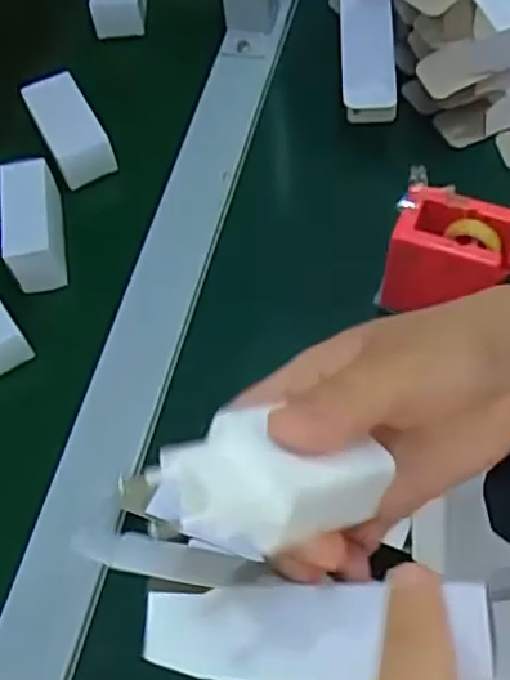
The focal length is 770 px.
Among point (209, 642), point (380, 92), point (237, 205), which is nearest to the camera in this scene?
point (209, 642)

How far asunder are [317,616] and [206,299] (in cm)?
51.2

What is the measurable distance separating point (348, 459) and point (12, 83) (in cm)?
85.2

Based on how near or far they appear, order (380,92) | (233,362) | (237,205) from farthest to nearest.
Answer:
(233,362), (237,205), (380,92)

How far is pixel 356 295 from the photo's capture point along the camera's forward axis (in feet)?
2.339

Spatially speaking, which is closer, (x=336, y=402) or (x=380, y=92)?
(x=336, y=402)

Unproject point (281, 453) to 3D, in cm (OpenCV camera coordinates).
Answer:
(0.8, 3.3, 21.6)

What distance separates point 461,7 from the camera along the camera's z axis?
568 mm

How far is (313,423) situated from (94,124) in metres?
0.472

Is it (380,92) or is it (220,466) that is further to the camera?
(380,92)

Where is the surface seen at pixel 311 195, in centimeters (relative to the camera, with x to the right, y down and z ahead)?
(4.9, -12.2, 66.3)

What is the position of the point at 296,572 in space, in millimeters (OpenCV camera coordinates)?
(13, 74, 238)

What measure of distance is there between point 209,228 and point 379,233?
7.04 inches

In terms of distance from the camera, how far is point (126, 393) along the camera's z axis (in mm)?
785

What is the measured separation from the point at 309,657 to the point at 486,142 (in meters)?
0.498

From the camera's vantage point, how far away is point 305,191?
2.170 feet

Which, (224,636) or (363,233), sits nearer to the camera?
(224,636)

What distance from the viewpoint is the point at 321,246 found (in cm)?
68.3

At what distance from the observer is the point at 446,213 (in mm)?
492

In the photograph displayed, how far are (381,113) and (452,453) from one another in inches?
16.52

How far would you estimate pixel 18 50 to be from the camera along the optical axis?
3.085 feet

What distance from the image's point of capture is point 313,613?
22.6 cm

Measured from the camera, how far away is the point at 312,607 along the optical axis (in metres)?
0.228
